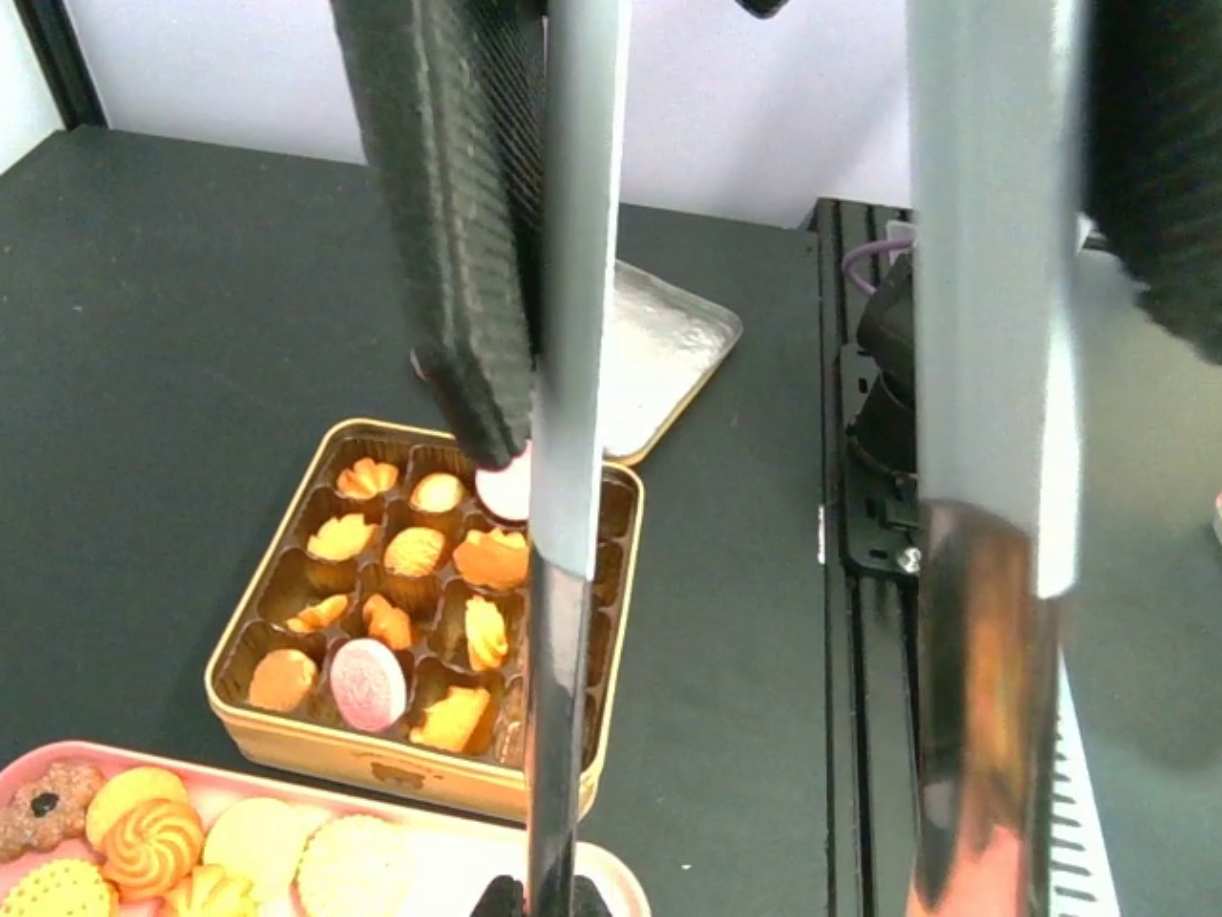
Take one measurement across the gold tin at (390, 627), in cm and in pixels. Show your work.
Actual size ≈ 19.2 cm
Edges: (356, 786), (433, 432)
Size in the image = √((433 − 356)² + (786 − 432)²) = 362 px
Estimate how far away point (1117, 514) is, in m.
0.52
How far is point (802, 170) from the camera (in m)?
0.74
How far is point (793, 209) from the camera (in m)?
0.77
